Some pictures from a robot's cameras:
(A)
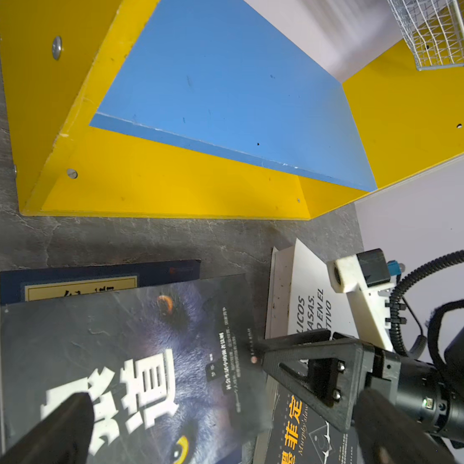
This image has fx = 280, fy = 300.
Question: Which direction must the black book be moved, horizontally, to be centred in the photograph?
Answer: right

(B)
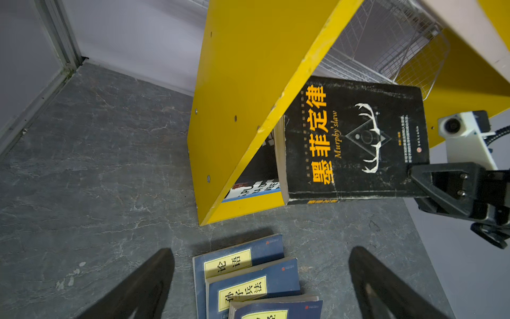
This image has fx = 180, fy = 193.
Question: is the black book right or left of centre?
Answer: right

